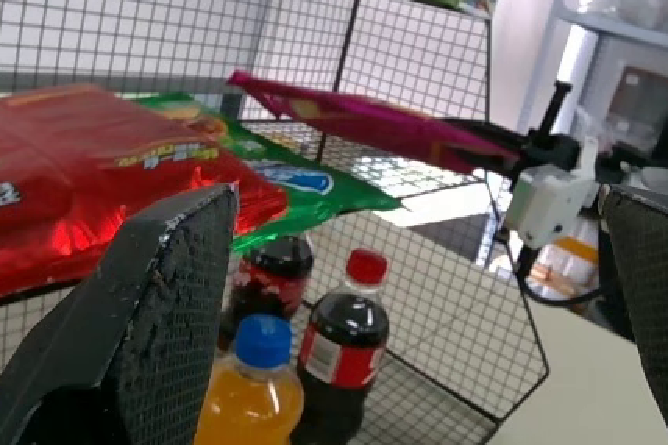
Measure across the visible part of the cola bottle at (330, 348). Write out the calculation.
Real size ≈ 5.4 cm
Opposite edges: (303, 340), (379, 363)
Apparent size = √((379 - 303)² + (363 - 340)²) = 79 px
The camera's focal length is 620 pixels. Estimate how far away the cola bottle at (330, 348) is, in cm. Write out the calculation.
Distance = focal length × real size / apparent size = 620 × 5.4 / 79 = 42.4 cm
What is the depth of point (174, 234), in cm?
7.6
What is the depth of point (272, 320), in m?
0.307
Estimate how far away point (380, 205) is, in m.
0.335
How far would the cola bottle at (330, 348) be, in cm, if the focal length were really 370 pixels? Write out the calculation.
Distance = focal length × real size / apparent size = 370 × 5.4 / 79 = 25.3 cm
